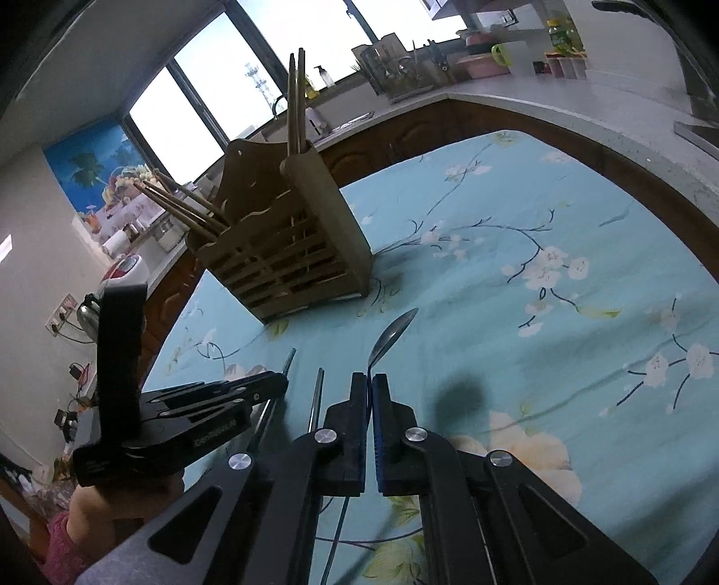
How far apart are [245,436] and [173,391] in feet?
0.23

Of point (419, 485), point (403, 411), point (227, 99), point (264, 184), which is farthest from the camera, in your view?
point (227, 99)

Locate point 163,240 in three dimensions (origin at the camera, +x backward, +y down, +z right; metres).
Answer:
(-1.451, -0.459, -1.350)

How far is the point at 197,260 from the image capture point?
126.2cm

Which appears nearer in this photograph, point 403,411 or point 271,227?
point 403,411

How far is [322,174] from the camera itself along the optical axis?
22.1 centimetres

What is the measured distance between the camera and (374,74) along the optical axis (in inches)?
41.36

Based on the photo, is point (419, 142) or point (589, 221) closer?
point (589, 221)

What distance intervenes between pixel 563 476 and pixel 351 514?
0.11 metres

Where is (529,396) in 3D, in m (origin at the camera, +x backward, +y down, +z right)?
(-0.125, 0.047, 0.089)

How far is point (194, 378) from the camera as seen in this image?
1.007ft

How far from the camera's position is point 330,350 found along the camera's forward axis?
0.23 metres

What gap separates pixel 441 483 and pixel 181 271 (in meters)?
1.46

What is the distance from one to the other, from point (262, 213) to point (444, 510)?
0.22 meters

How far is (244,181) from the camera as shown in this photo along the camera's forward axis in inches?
9.58

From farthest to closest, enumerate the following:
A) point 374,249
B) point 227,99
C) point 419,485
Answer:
point 227,99 > point 374,249 > point 419,485

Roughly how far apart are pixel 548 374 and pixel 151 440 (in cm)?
21.4

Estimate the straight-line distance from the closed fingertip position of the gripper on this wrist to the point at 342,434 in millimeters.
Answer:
47

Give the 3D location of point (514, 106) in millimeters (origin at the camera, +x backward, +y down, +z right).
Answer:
(-384, -404, 298)

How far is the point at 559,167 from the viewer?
9.71 inches

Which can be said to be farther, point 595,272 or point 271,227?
point 271,227

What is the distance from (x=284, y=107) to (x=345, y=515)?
1958mm

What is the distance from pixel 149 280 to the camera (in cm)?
109.6

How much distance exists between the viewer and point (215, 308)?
1.396 feet

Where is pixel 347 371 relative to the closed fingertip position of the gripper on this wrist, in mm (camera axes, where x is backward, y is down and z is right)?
(-72, 10, -15)

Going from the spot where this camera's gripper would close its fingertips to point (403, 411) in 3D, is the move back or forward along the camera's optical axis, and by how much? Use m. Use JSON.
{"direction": "back", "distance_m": 0.034}

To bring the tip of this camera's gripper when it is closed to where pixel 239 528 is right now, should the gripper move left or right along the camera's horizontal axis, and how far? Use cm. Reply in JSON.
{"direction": "left", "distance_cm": 3.1}
